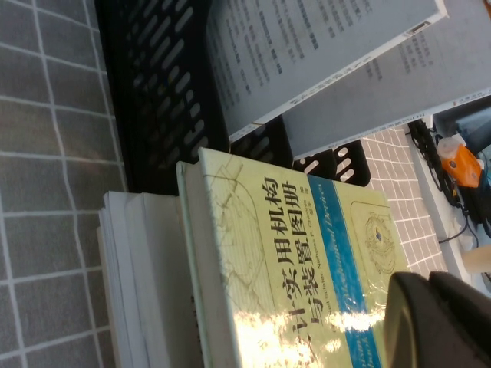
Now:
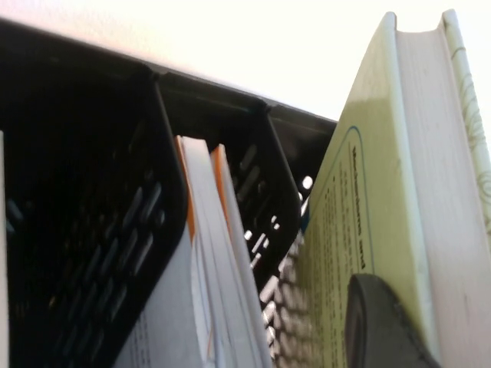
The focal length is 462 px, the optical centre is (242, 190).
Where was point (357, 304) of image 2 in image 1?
on the gripper
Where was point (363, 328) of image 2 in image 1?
on the gripper
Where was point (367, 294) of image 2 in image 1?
on the gripper
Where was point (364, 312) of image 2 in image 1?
on the gripper
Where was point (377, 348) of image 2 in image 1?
on the gripper
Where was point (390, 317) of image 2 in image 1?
on the gripper
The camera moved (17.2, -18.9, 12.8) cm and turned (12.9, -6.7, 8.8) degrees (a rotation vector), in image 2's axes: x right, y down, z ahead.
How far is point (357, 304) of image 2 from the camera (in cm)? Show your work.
Same point in image 1: it moves with the camera, so can't triangulate
Estimated depth ~ 9.6 cm
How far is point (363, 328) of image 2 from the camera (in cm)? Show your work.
Same point in image 1: it moves with the camera, so can't triangulate
Estimated depth ~ 8.4 cm
